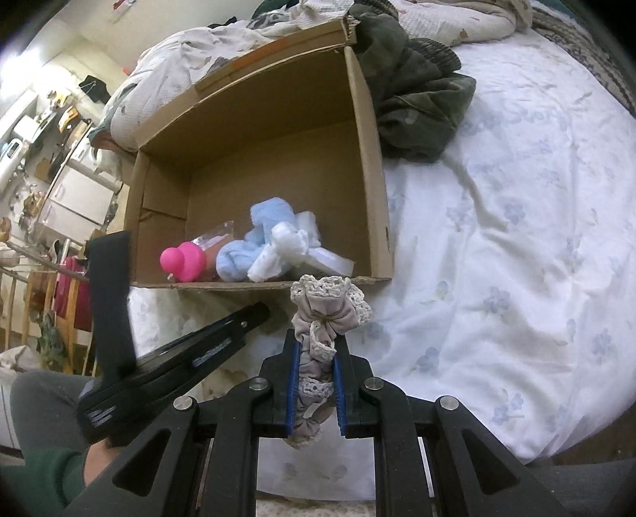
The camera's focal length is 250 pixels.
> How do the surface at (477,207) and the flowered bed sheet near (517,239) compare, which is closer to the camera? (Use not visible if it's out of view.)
The flowered bed sheet near (517,239).
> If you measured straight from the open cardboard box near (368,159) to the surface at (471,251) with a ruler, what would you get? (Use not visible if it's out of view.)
About 5.0 in.
